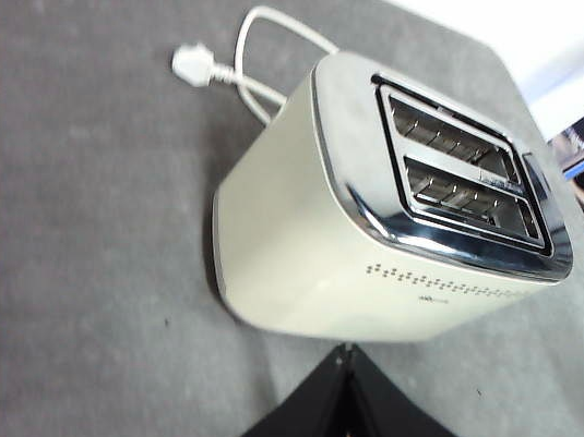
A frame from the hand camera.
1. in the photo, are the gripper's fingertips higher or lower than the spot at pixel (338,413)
Higher
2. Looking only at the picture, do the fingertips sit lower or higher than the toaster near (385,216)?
Lower
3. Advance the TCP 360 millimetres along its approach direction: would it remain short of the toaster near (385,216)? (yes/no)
No
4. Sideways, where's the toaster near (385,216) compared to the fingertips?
Right: 22 millimetres
